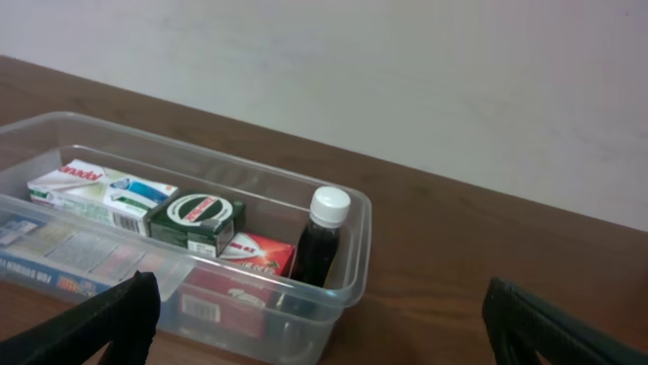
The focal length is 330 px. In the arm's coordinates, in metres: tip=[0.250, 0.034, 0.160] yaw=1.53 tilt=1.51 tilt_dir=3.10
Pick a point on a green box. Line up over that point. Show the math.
Green box: at (198, 222)
Spot straight below the gripper: below the image
Gap right in the image: about -0.091 m
Gap up in the image: about 0.159 m
Image right, in the arm's axes = (cos(yaw), sin(yaw)) = (cos(1.53), sin(1.53)) = (0.041, 0.999)
Image up, in the arm's axes = (-sin(yaw), cos(yaw)) = (-0.999, 0.041)
Move = gap right * image right + gap up * image up = -0.091 * (0.041, 0.999) + 0.159 * (-0.999, 0.041) = (-0.163, -0.084) m
Goal = tip + move = (0.250, 0.034) + (-0.163, -0.084) = (0.087, -0.050) m
Length of the move = sqrt((-0.163)^2 + (-0.084)^2) = 0.183 m
Lined up already (within 0.02 m)? 0.183 >= 0.02, so no
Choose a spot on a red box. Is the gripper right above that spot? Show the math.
Red box: at (255, 251)
Spot straight below the gripper: below the image
Gap right in the image: about -0.042 m
Gap up in the image: about 0.159 m
Image right, in the arm's axes = (cos(yaw), sin(yaw)) = (cos(1.53), sin(1.53)) = (0.041, 0.999)
Image up, in the arm's axes = (-sin(yaw), cos(yaw)) = (-0.999, 0.041)
Move = gap right * image right + gap up * image up = -0.042 * (0.041, 0.999) + 0.159 * (-0.999, 0.041) = (-0.161, -0.035) m
Goal = tip + move = (0.250, 0.034) + (-0.161, -0.035) = (0.089, -0.001) m
Length of the move = sqrt((-0.161)^2 + (-0.035)^2) = 0.165 m
Lined up (within 0.02 m)? 0.165 >= 0.02, so no
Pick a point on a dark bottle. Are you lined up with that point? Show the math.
Dark bottle: at (318, 244)
Spot straight below the gripper: below the image
Gap right in the image: about 0.010 m
Gap up in the image: about 0.137 m
Image right, in the arm's axes = (cos(yaw), sin(yaw)) = (cos(1.53), sin(1.53)) = (0.041, 0.999)
Image up, in the arm's axes = (-sin(yaw), cos(yaw)) = (-0.999, 0.041)
Move = gap right * image right + gap up * image up = 0.010 * (0.041, 0.999) + 0.137 * (-0.999, 0.041) = (-0.136, 0.016) m
Goal = tip + move = (0.250, 0.034) + (-0.136, 0.016) = (0.114, 0.050) m
Length of the move = sqrt((-0.136)^2 + 0.016^2) = 0.137 m
Lined up (within 0.02 m)? 0.137 >= 0.02, so no
